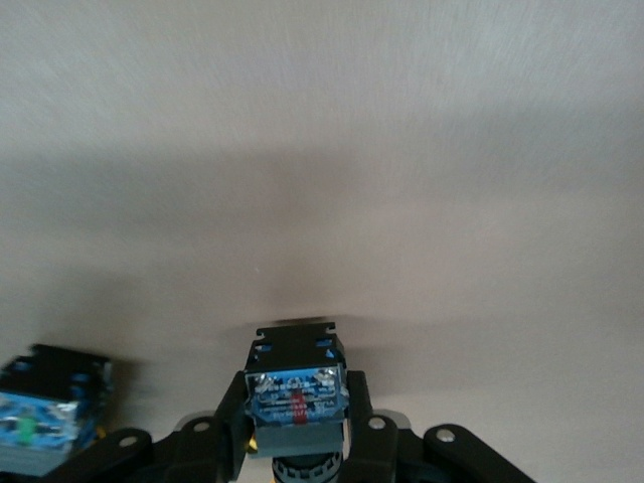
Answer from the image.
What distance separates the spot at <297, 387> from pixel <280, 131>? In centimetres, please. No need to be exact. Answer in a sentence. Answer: Taking depth into account, the spot at <297, 387> and pixel <280, 131> are 9 cm apart.
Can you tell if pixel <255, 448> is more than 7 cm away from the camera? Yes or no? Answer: yes
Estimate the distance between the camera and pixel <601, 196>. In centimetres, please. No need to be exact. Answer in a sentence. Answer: The distance from the camera to pixel <601, 196> is 15 cm.
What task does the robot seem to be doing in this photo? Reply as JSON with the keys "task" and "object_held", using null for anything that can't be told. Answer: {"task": null, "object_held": null}
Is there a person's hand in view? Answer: No, none in view.
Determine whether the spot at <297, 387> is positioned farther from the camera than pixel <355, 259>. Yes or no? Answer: no
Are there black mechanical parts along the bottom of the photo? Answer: Yes, black mechanical parts run along the bottom of the photo.
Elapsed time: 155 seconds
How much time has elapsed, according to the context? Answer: The elapsed time is 155 seconds.
